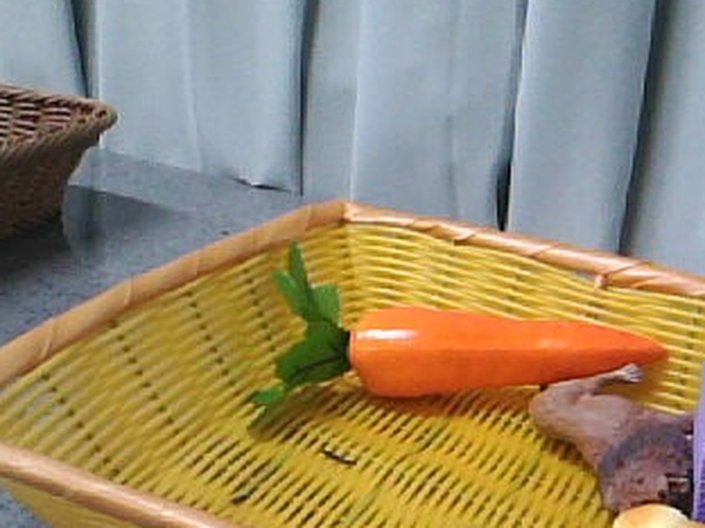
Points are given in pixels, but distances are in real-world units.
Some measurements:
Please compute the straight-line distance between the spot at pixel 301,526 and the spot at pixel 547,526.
9.3 cm.
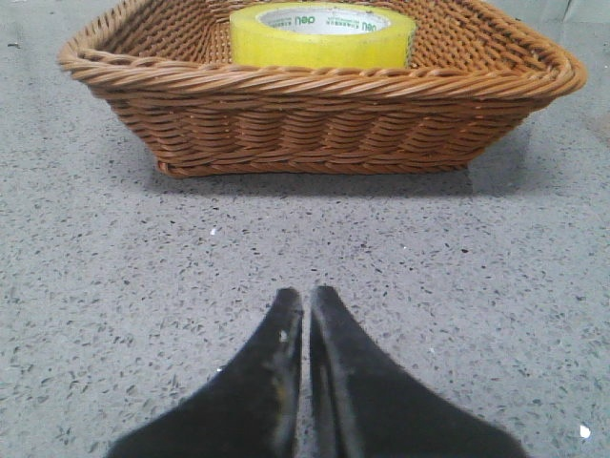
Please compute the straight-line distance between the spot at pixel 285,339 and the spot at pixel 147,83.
14.2 cm.
